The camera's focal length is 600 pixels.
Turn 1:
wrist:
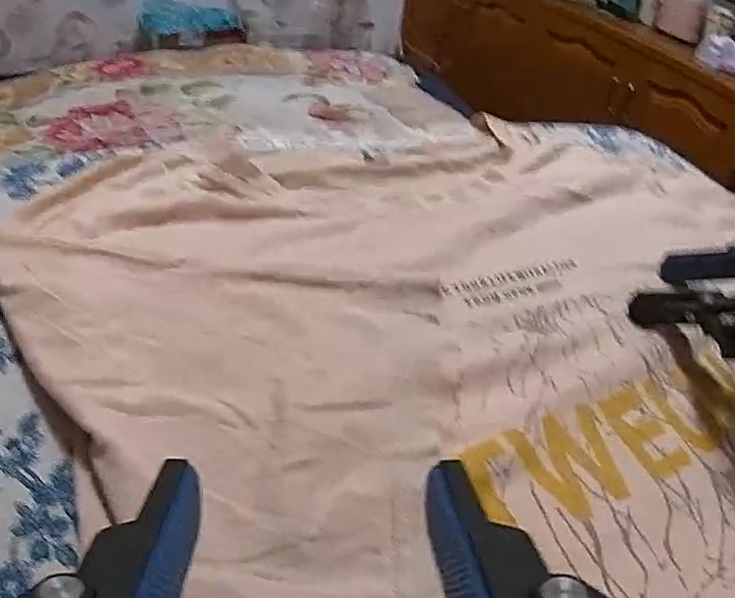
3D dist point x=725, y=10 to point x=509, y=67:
72 cm.
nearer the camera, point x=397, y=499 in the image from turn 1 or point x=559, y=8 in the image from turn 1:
Point x=397, y=499 in the image from turn 1.
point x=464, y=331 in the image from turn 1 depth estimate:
26 cm.
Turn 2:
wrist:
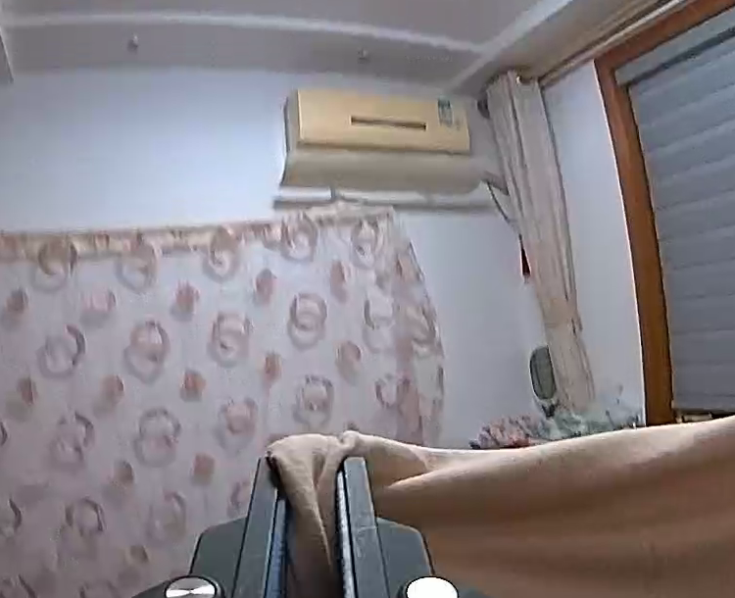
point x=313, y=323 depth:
230 cm.
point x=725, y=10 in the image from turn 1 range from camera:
135 cm.
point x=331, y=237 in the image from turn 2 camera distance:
236 cm.
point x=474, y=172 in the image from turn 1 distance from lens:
39 cm.
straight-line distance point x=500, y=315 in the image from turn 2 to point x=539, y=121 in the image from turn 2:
87 cm.
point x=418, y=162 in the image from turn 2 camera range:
243 cm.
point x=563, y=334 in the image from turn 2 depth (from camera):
237 cm.
